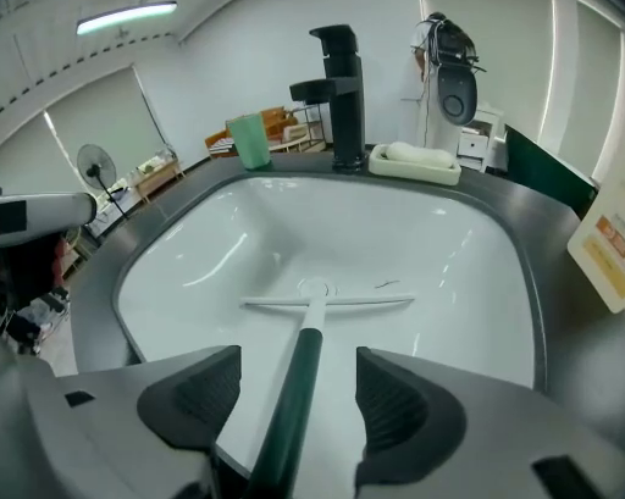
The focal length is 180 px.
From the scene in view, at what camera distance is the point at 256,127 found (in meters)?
0.292

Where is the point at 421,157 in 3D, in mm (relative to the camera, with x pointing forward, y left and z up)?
(225, -152, 127)

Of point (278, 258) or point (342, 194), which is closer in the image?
point (342, 194)

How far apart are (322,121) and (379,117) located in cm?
88.8

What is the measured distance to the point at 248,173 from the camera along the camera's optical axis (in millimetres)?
332

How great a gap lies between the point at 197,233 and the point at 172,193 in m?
0.173

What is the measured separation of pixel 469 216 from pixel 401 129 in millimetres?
2232

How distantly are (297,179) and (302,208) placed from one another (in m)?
0.048

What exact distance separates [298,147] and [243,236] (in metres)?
2.365

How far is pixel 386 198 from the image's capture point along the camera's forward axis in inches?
10.11

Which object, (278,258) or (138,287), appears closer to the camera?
(138,287)

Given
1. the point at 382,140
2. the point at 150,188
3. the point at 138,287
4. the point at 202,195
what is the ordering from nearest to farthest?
1. the point at 138,287
2. the point at 202,195
3. the point at 382,140
4. the point at 150,188

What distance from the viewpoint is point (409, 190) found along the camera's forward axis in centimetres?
23.8

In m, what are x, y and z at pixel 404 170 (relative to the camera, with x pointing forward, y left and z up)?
(0.229, -0.125, 0.108)

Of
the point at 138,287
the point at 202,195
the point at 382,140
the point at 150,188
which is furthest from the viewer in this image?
the point at 150,188

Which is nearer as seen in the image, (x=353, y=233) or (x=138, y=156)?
(x=353, y=233)

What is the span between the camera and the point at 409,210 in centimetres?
25.0

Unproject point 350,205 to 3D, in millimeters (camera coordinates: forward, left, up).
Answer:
(283, -60, 68)

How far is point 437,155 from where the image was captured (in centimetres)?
21.9

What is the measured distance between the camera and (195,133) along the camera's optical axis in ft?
11.032

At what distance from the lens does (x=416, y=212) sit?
0.247 metres

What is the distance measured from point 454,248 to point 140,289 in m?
0.477

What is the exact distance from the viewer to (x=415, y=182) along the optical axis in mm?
230
